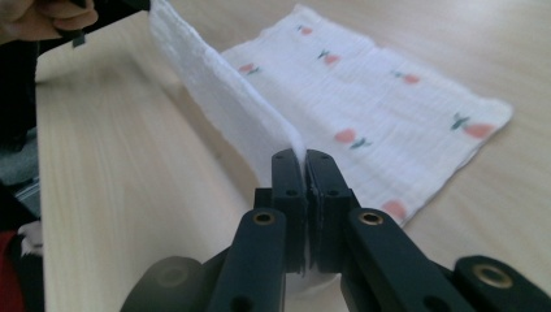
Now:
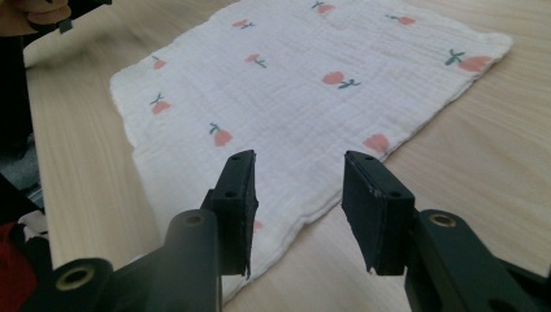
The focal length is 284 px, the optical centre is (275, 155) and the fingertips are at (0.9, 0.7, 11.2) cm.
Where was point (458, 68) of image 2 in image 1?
[464, 134]
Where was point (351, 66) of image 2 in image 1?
[361, 125]
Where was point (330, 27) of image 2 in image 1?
[337, 80]
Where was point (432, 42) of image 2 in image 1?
[437, 104]
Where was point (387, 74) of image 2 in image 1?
[397, 136]
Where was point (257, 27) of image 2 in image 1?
[264, 74]
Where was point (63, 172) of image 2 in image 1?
[63, 199]
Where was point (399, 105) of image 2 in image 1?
[411, 170]
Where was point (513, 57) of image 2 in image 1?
[515, 126]
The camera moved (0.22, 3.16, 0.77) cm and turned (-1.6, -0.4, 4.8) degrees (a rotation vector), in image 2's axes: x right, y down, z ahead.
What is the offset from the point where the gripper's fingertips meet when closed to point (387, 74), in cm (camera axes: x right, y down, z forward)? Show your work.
In image 1: (397, 136)
Lens distortion: small
Corrected for the turn = (397, 136) rotated by (1.6, 0.4, -4.8) degrees = (397, 118)
Parallax in y = 118 - 74 = 44 px
Pixels from centre = 118 - 155 = -37 px
Depth = (focal length * move down - pixels from centre * move ahead) / parallax = (284 * 3.16 - (-37) * 0.77) / 44 = (897.44 - (-28.49)) / 44 = 925.93 / 44 = 21.0 cm
Right of the camera = (x - centre x) * depth / focal length = (387 - 275) * 21.0 / 284 = 8.3 cm
Down from the camera = (y - centre y) * depth / focal length = (74 - 155) * 21.0 / 284 = -6.0 cm
From the fingertips = (right, down, depth) - fingertips = (8.3, -6.0, 21.0) - (0.9, 0.7, 11.2) = (7.4, -6.7, 9.8) cm
Between the fingers? no
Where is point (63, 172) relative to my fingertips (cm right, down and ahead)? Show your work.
In image 1: (63, 199)
Lens distortion: small
Corrected for the turn = (63, 199) rotated by (1.6, 0.4, -4.8) degrees = (71, 208)
Parallax in y = 208 - 172 = 36 px
Pixels from centre = 208 - 155 = 53 px
Depth = (focal length * move down - pixels from centre * move ahead) / parallax = (284 * 3.16 - 53 * 0.77) / 36 = (897.44 - 40.81) / 36 = 856.63 / 36 = 23.8 cm
Right of the camera ~ -18.0 cm
Down from the camera ~ 1.4 cm
From the fingertips = (right, down, depth) - fingertips = (-18.0, 1.4, 23.8) - (0.9, 0.7, 11.2) = (-18.9, 0.7, 12.6) cm
Between the fingers? no
